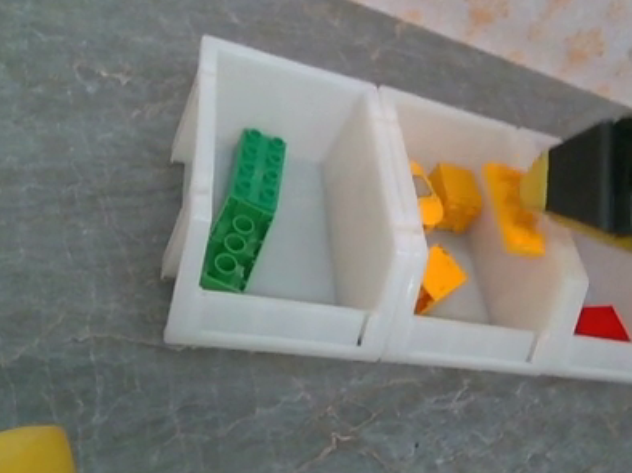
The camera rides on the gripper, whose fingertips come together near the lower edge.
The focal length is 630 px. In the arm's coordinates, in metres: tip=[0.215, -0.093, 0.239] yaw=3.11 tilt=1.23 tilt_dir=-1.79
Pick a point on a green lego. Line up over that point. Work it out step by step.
Green lego: at (241, 225)
Spot straight below the gripper: below the image
Gap right in the image ≈ 0.014 m
Gap up in the image ≈ 0.219 m
Image right, in the arm's axes = (cos(yaw), sin(yaw)) = (cos(3.11), sin(3.11)) = (-1.000, 0.032)
Image up, in the arm's axes = (-sin(yaw), cos(yaw)) = (-0.032, -1.000)
Move = gap right × image right + gap up × image up = 0.014 × (-1.000, 0.032) + 0.219 × (-0.032, -1.000) = (-0.021, -0.219) m
New position = tip + move = (0.215, -0.093) + (-0.021, -0.219) = (0.194, -0.312) m
Length of the move = √((-0.021)² + (-0.219)²) = 0.220 m
Lined up to begin with (within 0.02 m)? 0.220 ≥ 0.02, so no
